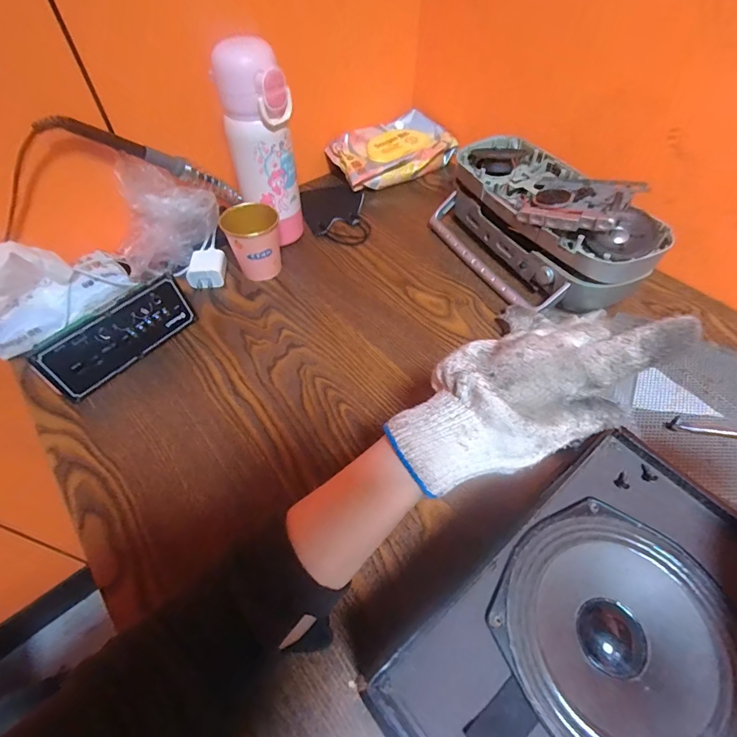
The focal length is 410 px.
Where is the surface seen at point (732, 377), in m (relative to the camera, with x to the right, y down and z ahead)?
(0.378, 0.010, 0.424)

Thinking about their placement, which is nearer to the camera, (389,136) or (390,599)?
(390,599)

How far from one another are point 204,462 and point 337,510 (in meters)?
0.190

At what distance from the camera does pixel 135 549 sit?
329 millimetres

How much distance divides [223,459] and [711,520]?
37.1cm

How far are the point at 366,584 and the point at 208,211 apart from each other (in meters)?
0.461

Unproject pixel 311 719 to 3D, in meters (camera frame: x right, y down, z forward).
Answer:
(-0.038, 0.232, 0.269)

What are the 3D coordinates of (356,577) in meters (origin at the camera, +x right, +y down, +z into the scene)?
(-0.009, 0.162, 0.317)

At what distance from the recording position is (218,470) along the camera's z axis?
0.371m

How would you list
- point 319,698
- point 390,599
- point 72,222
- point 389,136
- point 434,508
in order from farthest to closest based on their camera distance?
point 389,136 → point 72,222 → point 434,508 → point 390,599 → point 319,698

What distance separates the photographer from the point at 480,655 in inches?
8.60

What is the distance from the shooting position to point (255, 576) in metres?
0.312

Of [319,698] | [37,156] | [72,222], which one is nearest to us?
[319,698]

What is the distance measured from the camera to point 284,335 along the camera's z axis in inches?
18.46

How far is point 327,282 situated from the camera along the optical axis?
1.714ft

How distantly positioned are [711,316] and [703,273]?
0.064m

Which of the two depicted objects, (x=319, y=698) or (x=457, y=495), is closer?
(x=319, y=698)

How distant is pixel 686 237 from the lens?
1.651ft

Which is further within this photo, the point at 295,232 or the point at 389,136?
the point at 389,136

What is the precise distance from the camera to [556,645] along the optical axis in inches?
8.77

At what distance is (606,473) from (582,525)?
43mm

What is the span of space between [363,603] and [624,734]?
169 millimetres

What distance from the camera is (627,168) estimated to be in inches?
19.98
